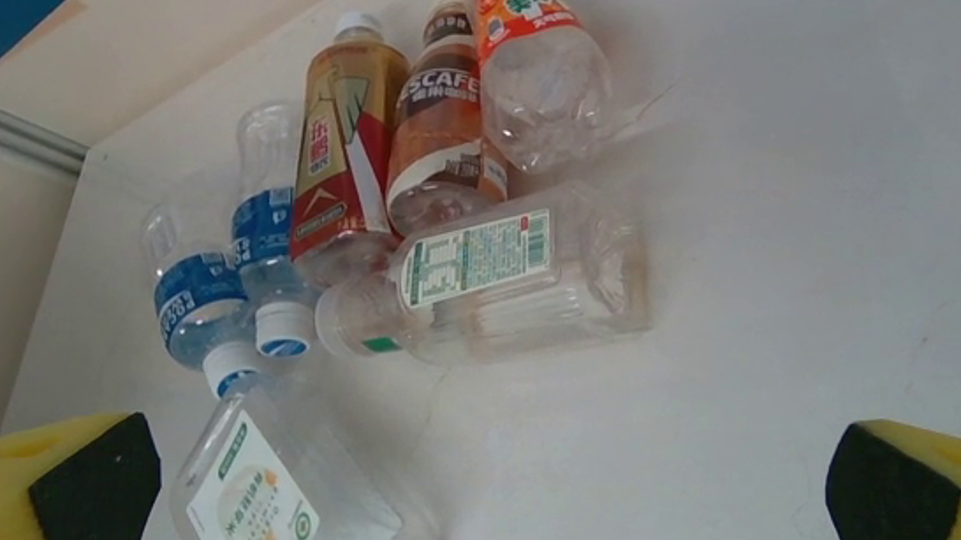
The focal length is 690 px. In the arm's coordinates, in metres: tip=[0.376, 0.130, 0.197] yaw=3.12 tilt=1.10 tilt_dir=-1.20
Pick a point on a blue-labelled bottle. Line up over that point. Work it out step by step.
Blue-labelled bottle: at (268, 134)
Spot straight below the gripper: (830, 527)
Gap right in the image: about -0.275 m
Gap up in the image: about 0.236 m
Image right, in the arm's axes = (cos(yaw), sin(yaw)) = (cos(3.12), sin(3.12)) = (-1.000, 0.022)
Image up, in the arm's axes = (-sin(yaw), cos(yaw)) = (-0.022, -1.000)
Move = gap right * image right + gap up * image up = -0.275 * (-1.000, 0.022) + 0.236 * (-0.022, -1.000) = (0.270, -0.242) m
New position = tip + move = (0.376, 0.130) + (0.270, -0.242) = (0.646, -0.112) m
Distance to move = sqrt(0.270^2 + (-0.242)^2) = 0.363 m
Lined up already (within 0.02 m)? 0.363 >= 0.02, so no
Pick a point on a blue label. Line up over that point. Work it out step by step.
Blue label: at (261, 220)
Spot straight below the gripper: (830, 527)
Gap right in the image: about -0.254 m
Gap up in the image: about 0.164 m
Image right, in the arm's axes = (cos(yaw), sin(yaw)) = (cos(3.12), sin(3.12)) = (-1.000, 0.022)
Image up, in the arm's axes = (-sin(yaw), cos(yaw)) = (-0.022, -1.000)
Move = gap right * image right + gap up * image up = -0.254 * (-1.000, 0.022) + 0.164 * (-0.022, -1.000) = (0.250, -0.170) m
New position = tip + move = (0.376, 0.130) + (0.250, -0.170) = (0.626, -0.040) m
Distance to move = sqrt(0.250^2 + (-0.170)^2) = 0.302 m
Lined up already (within 0.02 m)? 0.302 >= 0.02, so no
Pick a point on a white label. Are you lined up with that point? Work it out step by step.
White label: at (463, 261)
Spot straight below the gripper: (830, 527)
Gap right in the image: about -0.106 m
Gap up in the image: about 0.101 m
Image right, in the arm's axes = (cos(yaw), sin(yaw)) = (cos(3.12), sin(3.12)) = (-1.000, 0.022)
Image up, in the arm's axes = (-sin(yaw), cos(yaw)) = (-0.022, -1.000)
Move = gap right * image right + gap up * image up = -0.106 * (-1.000, 0.022) + 0.101 * (-0.022, -1.000) = (0.104, -0.103) m
New position = tip + move = (0.376, 0.130) + (0.104, -0.103) = (0.480, 0.027) m
Distance to move = sqrt(0.104^2 + (-0.103)^2) = 0.146 m
Lined up (within 0.02 m)? 0.146 >= 0.02, so no
